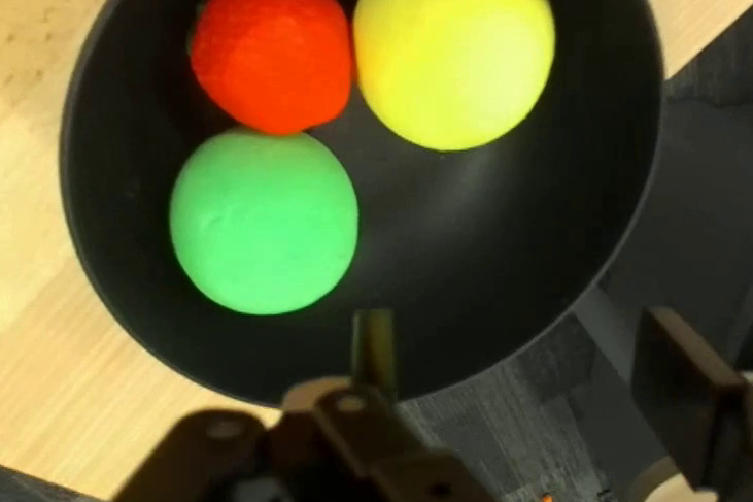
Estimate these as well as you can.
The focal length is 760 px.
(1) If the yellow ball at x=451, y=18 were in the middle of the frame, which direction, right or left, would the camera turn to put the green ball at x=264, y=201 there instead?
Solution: left
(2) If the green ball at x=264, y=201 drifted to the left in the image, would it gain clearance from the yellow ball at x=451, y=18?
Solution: yes
